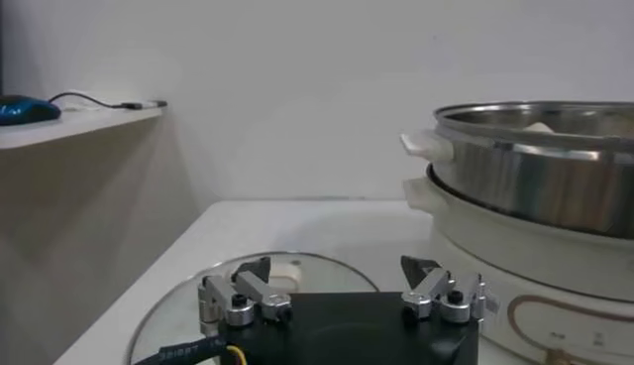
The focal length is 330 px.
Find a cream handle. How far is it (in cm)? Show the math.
Pixel: (426, 145)
Edge pixels: (403, 146), (452, 146)
Apparent size = 452 − 403 = 49 px
Actual size ≈ 4.8 cm
Depth = focal length × actual size / apparent size = 330 × 4.8 / 49 = 32.3 cm
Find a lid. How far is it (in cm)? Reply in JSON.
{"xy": [165, 331], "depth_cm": 36.1}
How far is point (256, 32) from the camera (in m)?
0.62
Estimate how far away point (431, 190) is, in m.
0.36
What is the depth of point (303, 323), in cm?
15.1
